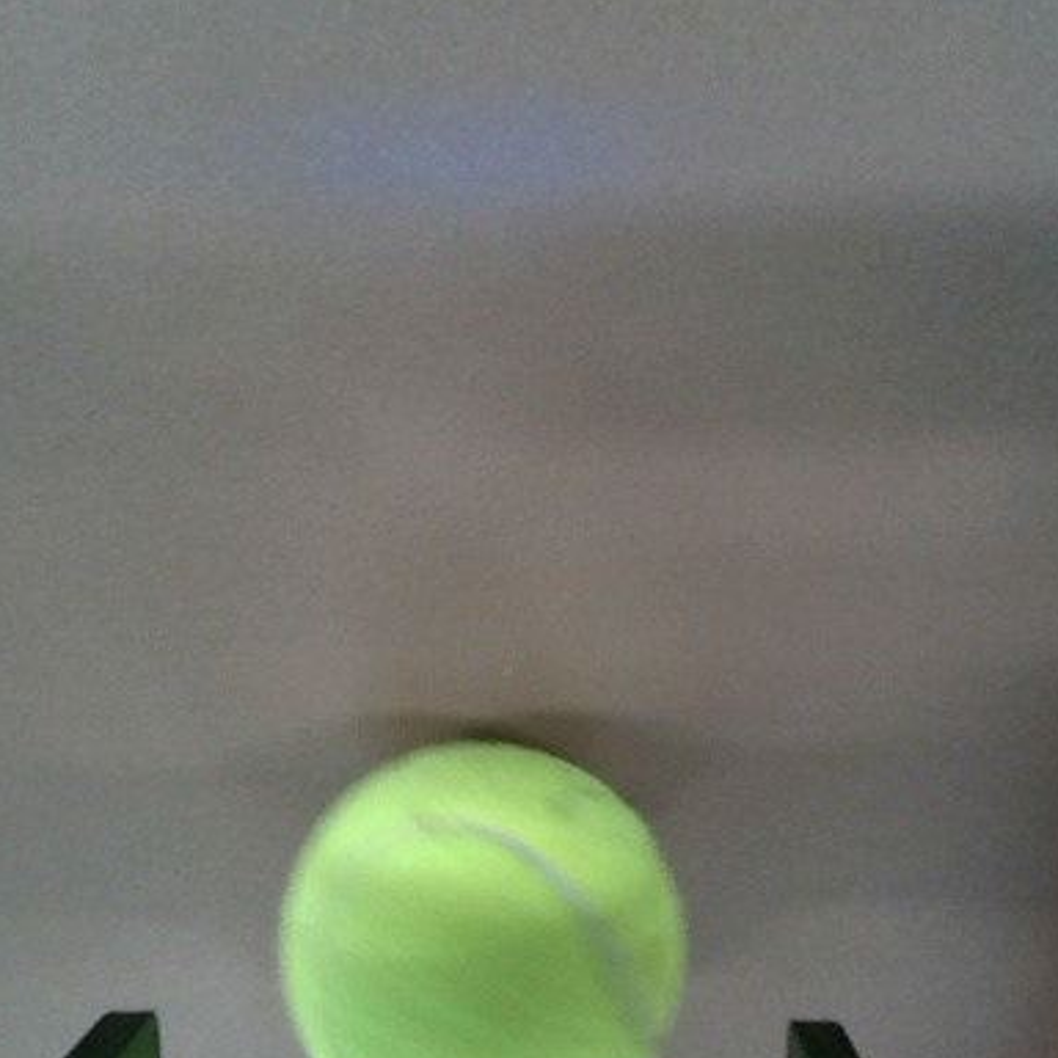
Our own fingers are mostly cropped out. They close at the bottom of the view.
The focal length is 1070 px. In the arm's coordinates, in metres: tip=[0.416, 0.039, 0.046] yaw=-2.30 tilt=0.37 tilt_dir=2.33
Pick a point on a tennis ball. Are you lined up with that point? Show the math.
Tennis ball: pixel (480, 946)
Where the gripper would land: (483, 1025)
Offset right in the image ≈ -0.001 m
Offset up in the image ≈ 0.011 m
Image right, in the arm's axes = (cos(yaw), sin(yaw)) = (cos(-2.30), sin(-2.30)) = (-0.666, -0.746)
Image up, in the arm's axes = (-sin(yaw), cos(yaw)) = (0.746, -0.666)
Move = offset right × image right + offset up × image up = -0.001 × (-0.666, -0.746) + 0.011 × (0.746, -0.666) = (0.009, -0.007) m
New position = tip + move = (0.416, 0.039) + (0.009, -0.007) = (0.425, 0.032) m
Length of the move = √(0.009² + (-0.007)²) = 0.011 m
Lined up (within 0.02 m)? 0.011 < 0.02, so yes
